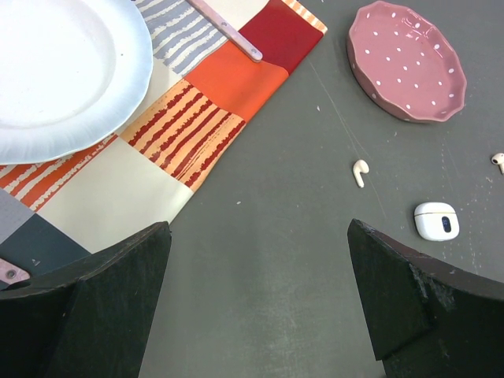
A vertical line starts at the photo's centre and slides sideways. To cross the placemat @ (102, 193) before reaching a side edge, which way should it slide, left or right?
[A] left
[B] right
A

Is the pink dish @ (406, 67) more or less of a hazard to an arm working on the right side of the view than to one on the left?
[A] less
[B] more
B

